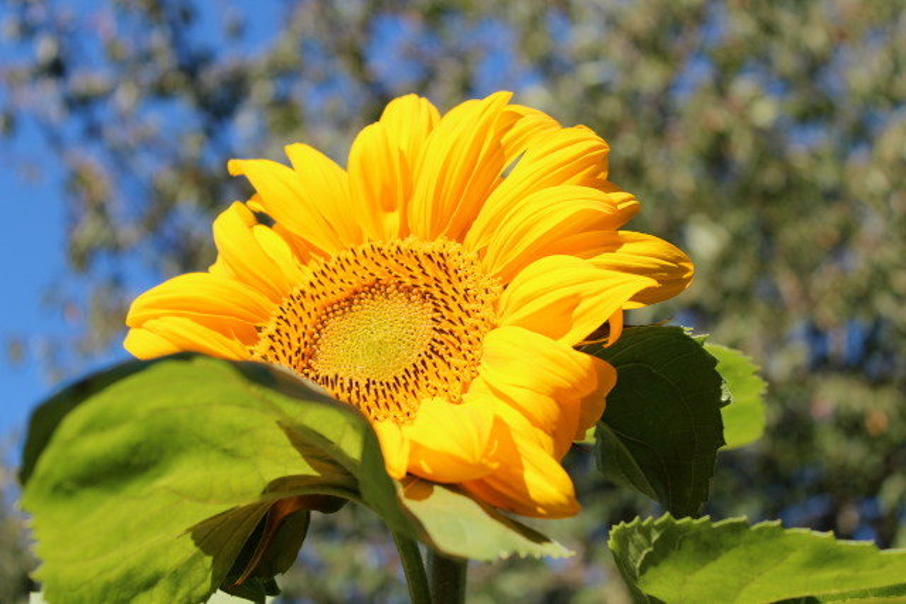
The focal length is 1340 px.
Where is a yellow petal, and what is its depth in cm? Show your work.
Position in the image: (566, 297)
Endpoints: (499, 307), (656, 285)
Size in the image = √((656 - 499)² + (307 - 285)²) = 159 px
Real size ≈ 4.9 cm
Distance = focal length × real size / size in the image = 1340 × 4.9 / 159 = 41.3 cm
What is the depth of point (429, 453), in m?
0.39
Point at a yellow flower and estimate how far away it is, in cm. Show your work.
Position in the image: (431, 287)
Endpoints: (142, 296), (677, 292)
Size in the image = √((677 - 142)² + (296 - 292)²) = 535 px
Real size ≈ 18.6 cm
Distance = focal length × real size / size in the image = 1340 × 18.6 / 535 = 46.6 cm
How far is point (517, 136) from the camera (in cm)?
47.5
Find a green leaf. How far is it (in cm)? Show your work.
Position in the image: (661, 417)
Endpoints: (654, 327), (671, 512)
Size in the image = √((671 - 654)² + (512 - 327)²) = 186 px
Real size ≈ 6.2 cm
Distance = focal length × real size / size in the image = 1340 × 6.2 / 186 = 44.7 cm
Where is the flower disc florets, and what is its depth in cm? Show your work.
Position in the image: (387, 326)
Endpoints: (256, 348), (491, 306)
Size in the image = √((491 - 256)² + (348 - 306)²) = 239 px
Real size ≈ 8.5 cm
Distance = focal length × real size / size in the image = 1340 × 8.5 / 239 = 47.7 cm
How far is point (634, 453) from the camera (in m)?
0.45
